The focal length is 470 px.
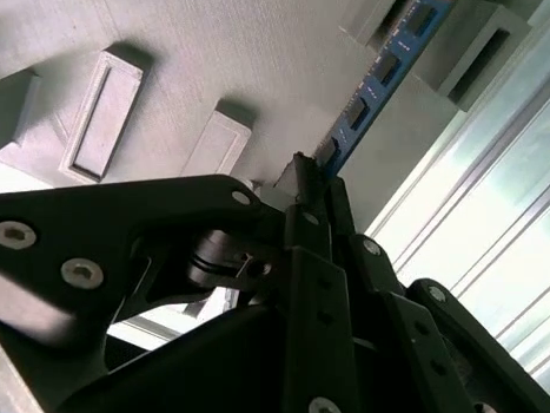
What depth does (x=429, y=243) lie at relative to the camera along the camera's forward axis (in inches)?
9.29

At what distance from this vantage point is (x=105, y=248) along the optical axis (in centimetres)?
7.9

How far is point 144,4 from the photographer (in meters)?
0.179

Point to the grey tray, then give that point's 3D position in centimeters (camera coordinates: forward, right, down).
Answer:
(105, 116), at (19.0, -6.9, -3.6)

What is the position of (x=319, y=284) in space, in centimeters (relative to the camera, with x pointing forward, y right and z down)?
(9.2, 0.9, 1.6)

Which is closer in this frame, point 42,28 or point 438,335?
point 438,335

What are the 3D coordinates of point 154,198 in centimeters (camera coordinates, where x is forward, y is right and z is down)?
(9.8, -2.5, -0.2)

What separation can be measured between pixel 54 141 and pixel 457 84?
16.9 cm

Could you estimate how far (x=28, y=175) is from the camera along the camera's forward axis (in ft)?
0.722

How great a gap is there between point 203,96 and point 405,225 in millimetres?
116

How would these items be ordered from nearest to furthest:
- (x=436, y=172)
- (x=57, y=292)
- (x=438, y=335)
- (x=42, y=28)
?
(x=57, y=292)
(x=438, y=335)
(x=42, y=28)
(x=436, y=172)

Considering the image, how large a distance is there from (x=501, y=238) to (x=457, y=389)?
176mm

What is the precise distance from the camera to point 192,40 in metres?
0.185

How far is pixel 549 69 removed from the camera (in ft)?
0.639

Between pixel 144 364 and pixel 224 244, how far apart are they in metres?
0.042

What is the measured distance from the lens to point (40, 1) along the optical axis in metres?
0.179

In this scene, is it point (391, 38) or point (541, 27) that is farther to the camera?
point (541, 27)

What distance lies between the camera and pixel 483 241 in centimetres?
23.5
